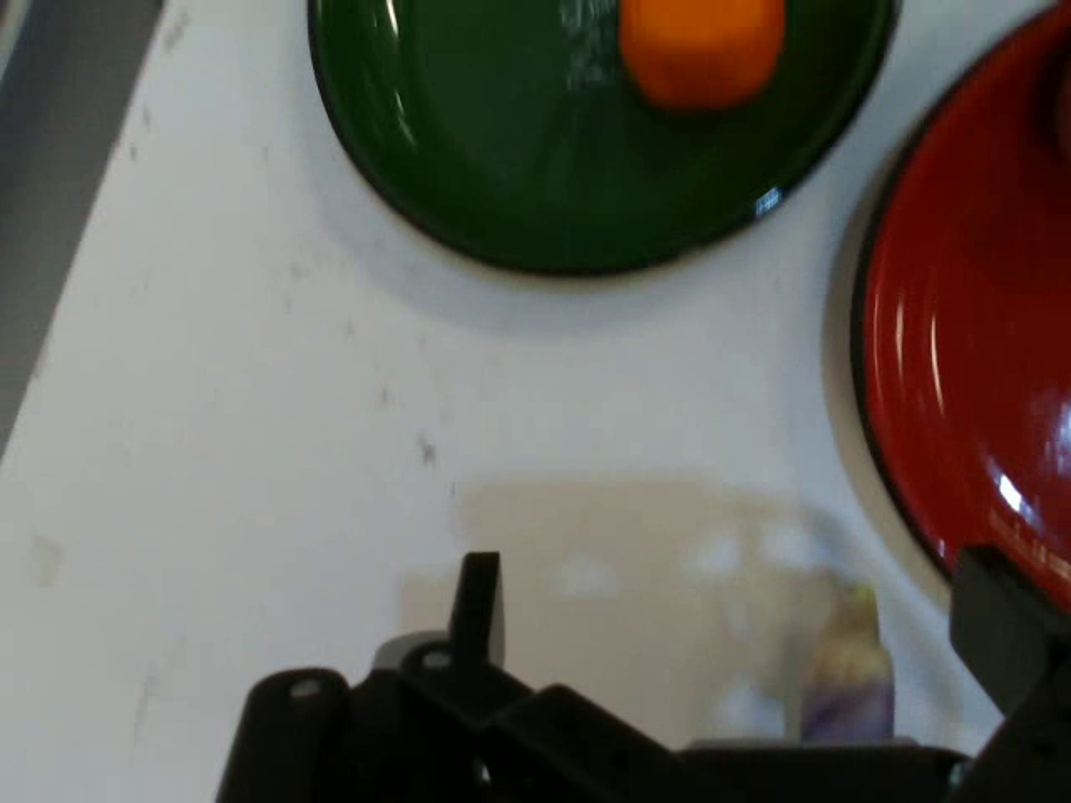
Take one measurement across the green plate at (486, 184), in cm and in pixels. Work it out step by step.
Physical size ≈ 18.6 cm
Edges: (338, 138), (837, 138)
Size in the image = 837 - 338 = 499 px
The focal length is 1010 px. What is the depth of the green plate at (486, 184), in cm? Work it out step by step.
Distance from the camera = focal length × physical size / size in the image = 1010 × 18.6 / 499 = 37.6 cm
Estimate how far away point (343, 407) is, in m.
0.418
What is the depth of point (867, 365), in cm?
34.5
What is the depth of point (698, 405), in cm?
38.6
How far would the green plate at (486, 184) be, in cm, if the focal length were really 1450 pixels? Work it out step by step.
Distance from the camera = focal length × physical size / size in the image = 1450 × 18.6 / 499 = 54.0 cm
